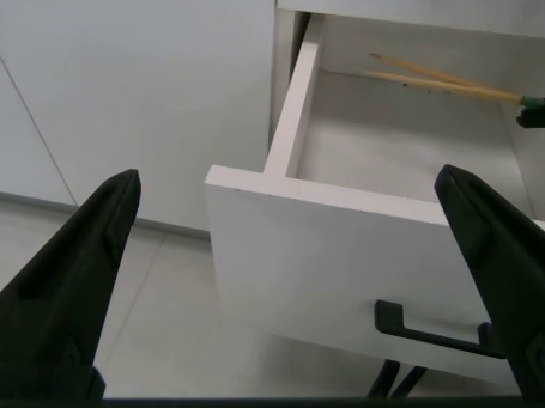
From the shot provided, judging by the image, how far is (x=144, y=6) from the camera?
451 mm

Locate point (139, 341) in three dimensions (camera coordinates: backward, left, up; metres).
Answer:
(-0.714, 0.245, -0.253)

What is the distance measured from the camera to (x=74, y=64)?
0.53 m

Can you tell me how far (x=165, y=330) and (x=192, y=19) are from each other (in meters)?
0.54

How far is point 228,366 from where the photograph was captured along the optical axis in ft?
2.26

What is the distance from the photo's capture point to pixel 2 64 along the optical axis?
55.5cm

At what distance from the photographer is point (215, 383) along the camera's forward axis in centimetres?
67.0

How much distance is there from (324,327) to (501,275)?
299mm

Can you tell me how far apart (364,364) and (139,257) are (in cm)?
49.0

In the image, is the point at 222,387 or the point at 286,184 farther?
the point at 222,387

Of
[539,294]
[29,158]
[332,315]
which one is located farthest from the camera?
[29,158]

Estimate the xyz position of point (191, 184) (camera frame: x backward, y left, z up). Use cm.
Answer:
(-65.7, 13.7, 3.2)

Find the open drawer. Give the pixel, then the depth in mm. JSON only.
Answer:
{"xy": [337, 243], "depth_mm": 270}

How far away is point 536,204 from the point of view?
48.0cm

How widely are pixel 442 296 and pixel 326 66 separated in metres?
0.45

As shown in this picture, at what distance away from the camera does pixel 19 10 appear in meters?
0.49

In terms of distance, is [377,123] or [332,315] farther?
[377,123]

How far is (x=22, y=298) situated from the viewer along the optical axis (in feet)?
0.25
